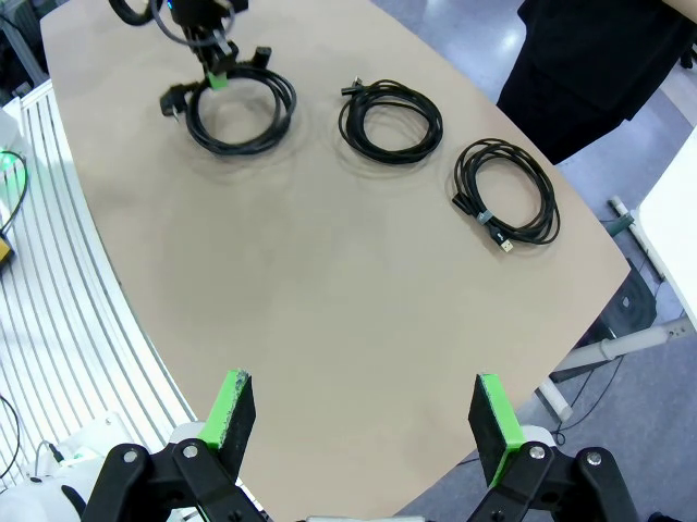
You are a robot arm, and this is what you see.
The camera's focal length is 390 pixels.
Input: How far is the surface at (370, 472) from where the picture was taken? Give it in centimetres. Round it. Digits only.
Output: 38
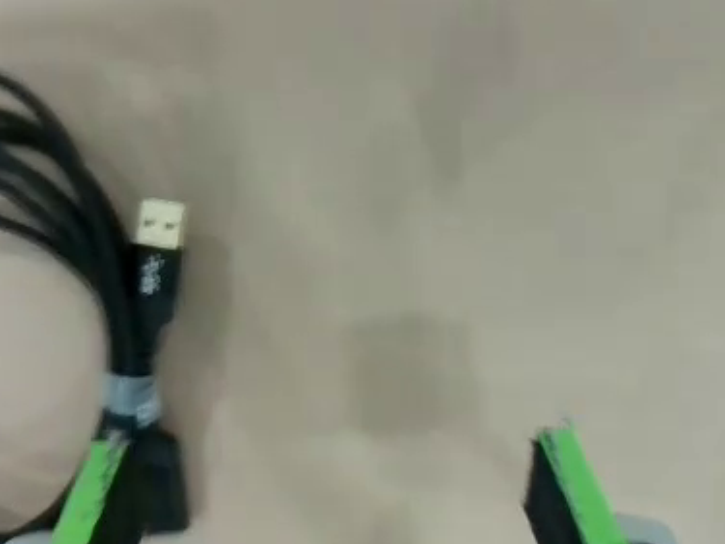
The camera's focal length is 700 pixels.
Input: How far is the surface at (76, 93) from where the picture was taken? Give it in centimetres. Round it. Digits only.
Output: 20
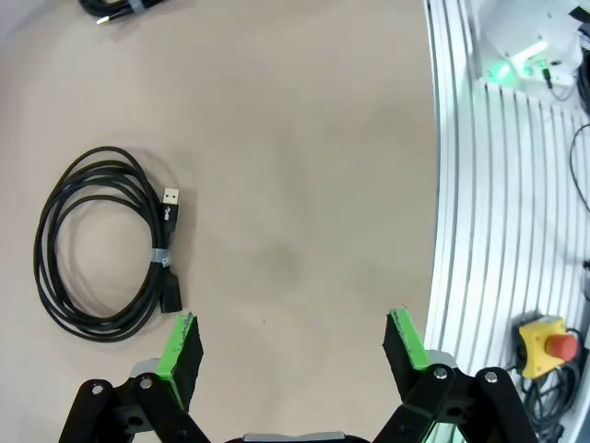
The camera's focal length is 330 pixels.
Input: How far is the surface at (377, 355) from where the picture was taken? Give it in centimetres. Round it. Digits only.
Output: 27
